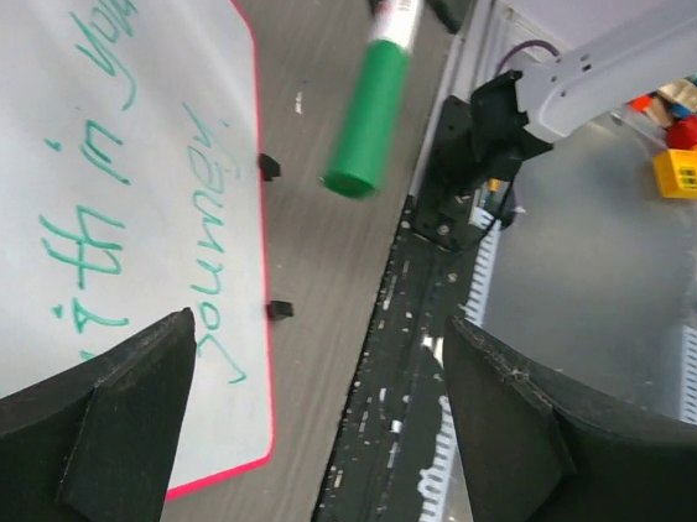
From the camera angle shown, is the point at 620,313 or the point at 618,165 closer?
the point at 620,313

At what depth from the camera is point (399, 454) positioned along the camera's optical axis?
1.718 feet

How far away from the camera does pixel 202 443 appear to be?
1.124 ft

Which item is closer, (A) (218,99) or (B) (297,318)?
(A) (218,99)

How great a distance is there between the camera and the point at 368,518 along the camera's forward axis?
0.495 meters

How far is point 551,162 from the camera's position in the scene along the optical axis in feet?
2.427

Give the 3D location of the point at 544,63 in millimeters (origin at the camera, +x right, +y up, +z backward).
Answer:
(180, 182, -498)

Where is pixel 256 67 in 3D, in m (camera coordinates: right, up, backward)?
(-0.099, 0.208, -0.568)

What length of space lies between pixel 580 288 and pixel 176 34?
565 mm

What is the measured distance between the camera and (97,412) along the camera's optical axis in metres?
0.084

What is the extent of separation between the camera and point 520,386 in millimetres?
92

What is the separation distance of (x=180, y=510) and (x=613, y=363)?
1.790ft

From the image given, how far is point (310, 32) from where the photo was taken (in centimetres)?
61.2

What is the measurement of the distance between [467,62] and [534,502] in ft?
2.341

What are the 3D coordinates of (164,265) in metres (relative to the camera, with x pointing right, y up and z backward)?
(-0.116, -0.003, -0.330)

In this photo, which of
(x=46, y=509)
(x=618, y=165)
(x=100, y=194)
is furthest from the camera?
(x=618, y=165)

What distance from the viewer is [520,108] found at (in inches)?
19.91

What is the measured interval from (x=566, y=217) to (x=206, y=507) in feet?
1.848

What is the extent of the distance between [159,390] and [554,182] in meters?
0.706

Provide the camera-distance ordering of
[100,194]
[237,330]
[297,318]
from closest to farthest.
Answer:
[100,194]
[237,330]
[297,318]

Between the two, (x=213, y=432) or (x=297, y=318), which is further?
(x=297, y=318)

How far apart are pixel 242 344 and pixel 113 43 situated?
0.758ft

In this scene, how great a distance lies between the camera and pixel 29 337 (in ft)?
0.725
